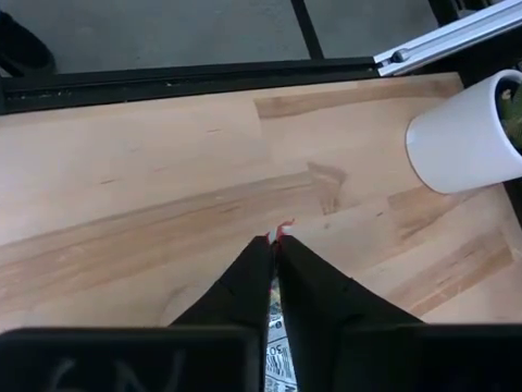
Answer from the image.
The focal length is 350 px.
In this image, the depth of point column 469, row 158 is roughly 26 cm.
The camera sees the potted plant seen at column 495, row 124 at a depth of 23 cm.
Comparing how far point column 85, row 289 and point column 410, row 23 are from the camera, the nearer is point column 85, row 289.
Point column 340, row 112 is at a depth of 28 cm.
